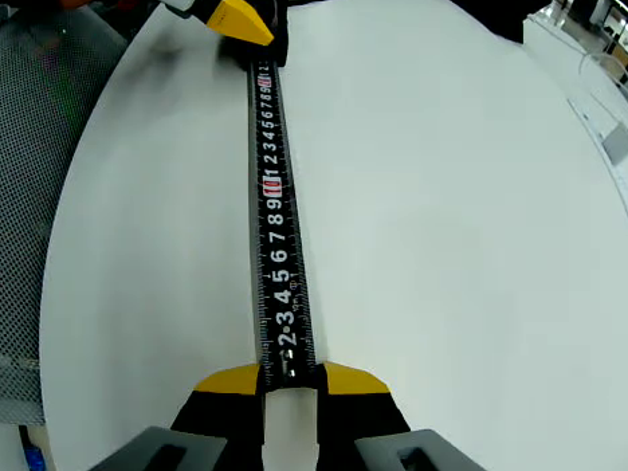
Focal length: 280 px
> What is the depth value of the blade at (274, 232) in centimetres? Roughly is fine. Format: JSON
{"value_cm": 13}
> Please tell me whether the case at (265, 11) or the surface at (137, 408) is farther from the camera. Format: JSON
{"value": "case at (265, 11)"}
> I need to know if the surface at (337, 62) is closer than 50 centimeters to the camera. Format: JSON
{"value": true}
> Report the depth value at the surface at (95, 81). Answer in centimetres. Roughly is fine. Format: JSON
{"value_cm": 22}
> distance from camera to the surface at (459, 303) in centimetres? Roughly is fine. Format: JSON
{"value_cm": 14}
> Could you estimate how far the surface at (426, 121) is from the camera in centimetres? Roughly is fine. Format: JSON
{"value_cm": 19}
